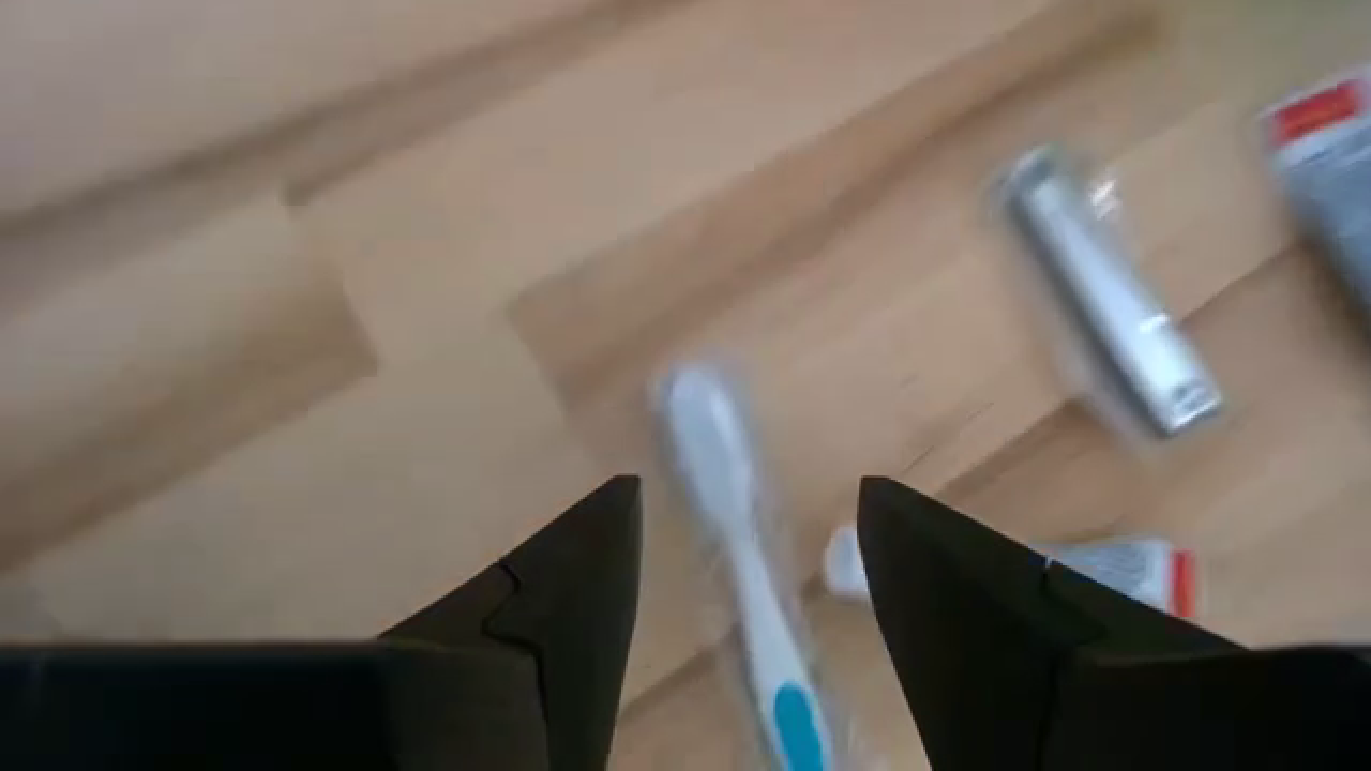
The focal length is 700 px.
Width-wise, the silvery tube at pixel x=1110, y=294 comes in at 2.1 centimetres.
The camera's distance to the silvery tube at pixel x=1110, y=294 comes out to 17.7 centimetres.
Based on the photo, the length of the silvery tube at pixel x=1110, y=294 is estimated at 8.1 centimetres.
